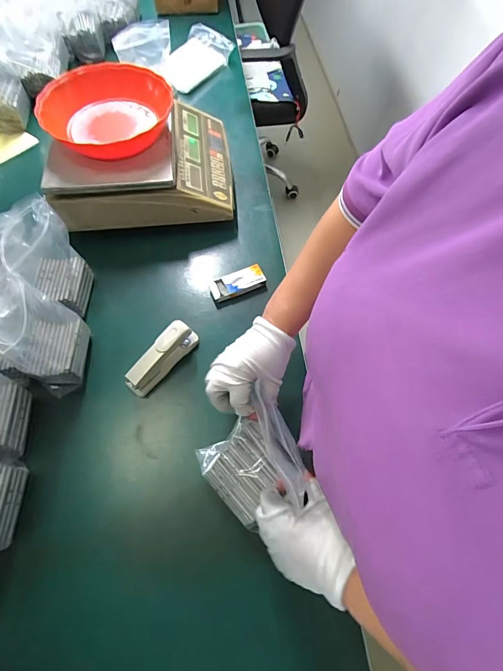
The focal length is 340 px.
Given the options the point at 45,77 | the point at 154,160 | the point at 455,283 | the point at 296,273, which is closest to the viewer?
the point at 455,283

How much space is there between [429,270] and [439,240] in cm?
1.8

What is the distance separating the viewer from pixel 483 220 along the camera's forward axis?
0.179 metres

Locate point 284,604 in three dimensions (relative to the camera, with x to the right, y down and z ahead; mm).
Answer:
(42, 343, 440)

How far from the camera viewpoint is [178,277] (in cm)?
60.7

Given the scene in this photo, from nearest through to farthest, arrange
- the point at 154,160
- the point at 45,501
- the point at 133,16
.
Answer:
1. the point at 45,501
2. the point at 154,160
3. the point at 133,16

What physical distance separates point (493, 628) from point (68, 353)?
1.617 ft

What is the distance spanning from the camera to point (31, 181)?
729 millimetres

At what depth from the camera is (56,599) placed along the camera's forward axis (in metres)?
0.411

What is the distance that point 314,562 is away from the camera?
1.059 ft

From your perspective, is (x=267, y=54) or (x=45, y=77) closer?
(x=45, y=77)

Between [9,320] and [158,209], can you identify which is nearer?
[9,320]

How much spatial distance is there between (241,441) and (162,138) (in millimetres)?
512

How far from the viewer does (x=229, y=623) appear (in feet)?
1.394

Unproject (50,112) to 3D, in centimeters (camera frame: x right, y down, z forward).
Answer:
(-33.0, -36.6, 56.7)

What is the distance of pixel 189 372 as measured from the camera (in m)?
0.530

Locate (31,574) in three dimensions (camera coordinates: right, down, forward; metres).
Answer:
(-0.267, 0.290, 0.419)

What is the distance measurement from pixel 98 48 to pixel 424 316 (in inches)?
43.06

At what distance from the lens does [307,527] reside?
0.338 metres

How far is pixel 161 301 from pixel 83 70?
408 millimetres

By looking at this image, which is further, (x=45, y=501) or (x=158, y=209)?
(x=158, y=209)

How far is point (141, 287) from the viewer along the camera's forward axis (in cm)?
61.2

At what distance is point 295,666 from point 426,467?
0.387m
